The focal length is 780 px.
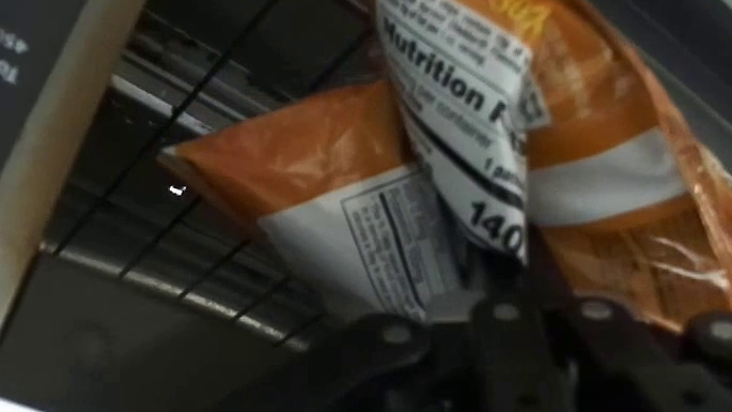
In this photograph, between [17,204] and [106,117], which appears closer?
[17,204]

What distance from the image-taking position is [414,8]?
0.476 feet

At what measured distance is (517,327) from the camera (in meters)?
0.121

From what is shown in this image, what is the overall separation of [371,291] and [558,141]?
0.047 metres

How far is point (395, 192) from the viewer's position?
6.08 inches

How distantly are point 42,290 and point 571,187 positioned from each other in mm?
98

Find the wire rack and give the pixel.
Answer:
[161, 104]

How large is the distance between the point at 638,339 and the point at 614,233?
0.041 m

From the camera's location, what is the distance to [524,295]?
13.3cm

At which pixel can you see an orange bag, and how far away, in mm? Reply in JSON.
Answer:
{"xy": [471, 117], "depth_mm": 145}

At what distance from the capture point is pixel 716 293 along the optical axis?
150mm

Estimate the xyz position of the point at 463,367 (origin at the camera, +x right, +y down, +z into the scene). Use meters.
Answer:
(0.015, 0.025, 0.122)

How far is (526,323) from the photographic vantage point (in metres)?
0.123

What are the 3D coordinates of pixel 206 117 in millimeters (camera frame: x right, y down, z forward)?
(-57, -32, 278)

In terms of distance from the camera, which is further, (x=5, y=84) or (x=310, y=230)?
(x=310, y=230)

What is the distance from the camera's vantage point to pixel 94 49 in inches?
5.30

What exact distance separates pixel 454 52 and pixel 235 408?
0.076 metres

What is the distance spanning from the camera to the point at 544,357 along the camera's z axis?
0.354ft

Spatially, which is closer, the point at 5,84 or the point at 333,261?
the point at 5,84
